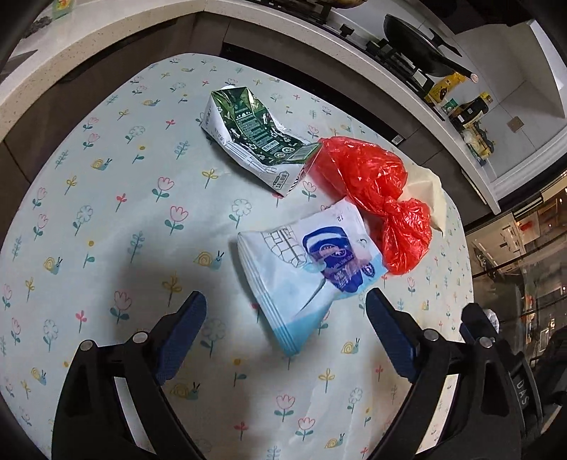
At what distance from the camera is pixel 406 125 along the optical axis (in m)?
0.509

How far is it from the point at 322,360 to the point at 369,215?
157 millimetres

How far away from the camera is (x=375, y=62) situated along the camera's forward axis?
0.423 meters

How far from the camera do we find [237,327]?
138 mm

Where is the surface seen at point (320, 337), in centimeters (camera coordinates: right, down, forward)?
(2.9, 8.5, 15.7)

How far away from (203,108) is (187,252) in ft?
0.543

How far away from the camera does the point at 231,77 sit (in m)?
0.251

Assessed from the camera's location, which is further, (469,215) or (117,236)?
(469,215)

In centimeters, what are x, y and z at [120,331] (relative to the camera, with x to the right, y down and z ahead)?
(-10.9, 6.8, 10.3)

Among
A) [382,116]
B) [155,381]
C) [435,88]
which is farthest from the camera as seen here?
[435,88]

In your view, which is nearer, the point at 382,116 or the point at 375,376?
the point at 375,376

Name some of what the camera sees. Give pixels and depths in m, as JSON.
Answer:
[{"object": "knotted red plastic bag", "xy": [375, 191], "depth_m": 0.190}, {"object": "cream paper packet", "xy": [430, 191], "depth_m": 0.219}, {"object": "crushed green milk carton", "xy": [251, 136], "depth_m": 0.184}, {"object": "flower-print tablecloth", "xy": [117, 226], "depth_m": 0.129}]

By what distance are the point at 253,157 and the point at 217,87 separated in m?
0.153

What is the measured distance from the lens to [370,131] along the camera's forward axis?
13.02 inches

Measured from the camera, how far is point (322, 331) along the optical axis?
160 millimetres

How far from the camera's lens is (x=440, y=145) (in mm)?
519

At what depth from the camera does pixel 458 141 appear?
1.805ft

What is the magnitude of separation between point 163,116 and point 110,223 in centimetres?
12.7
